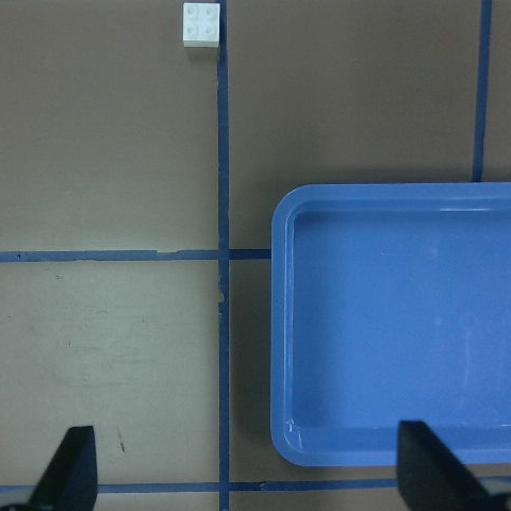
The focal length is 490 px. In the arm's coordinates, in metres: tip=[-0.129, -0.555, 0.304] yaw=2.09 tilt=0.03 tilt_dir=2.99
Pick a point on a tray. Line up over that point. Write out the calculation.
Tray: pixel (408, 284)
Where the gripper would land: (214, 286)
Error right in the image ≈ 0.187 m
Error up in the image ≈ -0.002 m
Image right, in the arm's axes = (cos(yaw), sin(yaw)) = (cos(2.09), sin(2.09)) = (-0.496, 0.868)
Image up, in the arm's axes = (-sin(yaw), cos(yaw)) = (-0.868, -0.496)
Move = error right × image right + error up × image up = 0.187 × (-0.496, 0.868) + (-0.002) × (-0.868, -0.496) = (-0.091, 0.163) m
Goal = tip + move = (-0.129, -0.555) + (-0.091, 0.163) = (-0.220, -0.392) m
Length of the move = √((-0.091)² + 0.163²) = 0.187 m
Lined up to begin with (within 0.02 m)? 0.187 ≥ 0.02, so no
